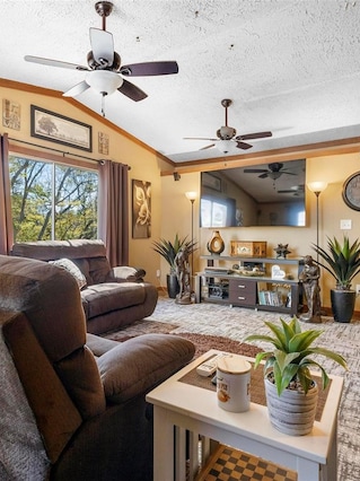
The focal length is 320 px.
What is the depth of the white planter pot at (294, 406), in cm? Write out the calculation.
Edge pixels: (264, 376), (310, 433)
Physical size ≈ 20.5 cm
Size in the image = √((310 - 264)² + (433 - 376)²) = 73 px
Distance from the camera = focal length · physical size / size in the image = 320 · 20.5 / 73 = 89.9 cm
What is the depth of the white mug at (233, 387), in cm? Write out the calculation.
Edge pixels: (234, 355), (232, 412)
Physical size ≈ 18.4 cm
Size in the image = √((234 - 232)² + (412 - 355)²) = 57 px
Distance from the camera = focal length · physical size / size in the image = 320 · 18.4 / 57 = 103.3 cm
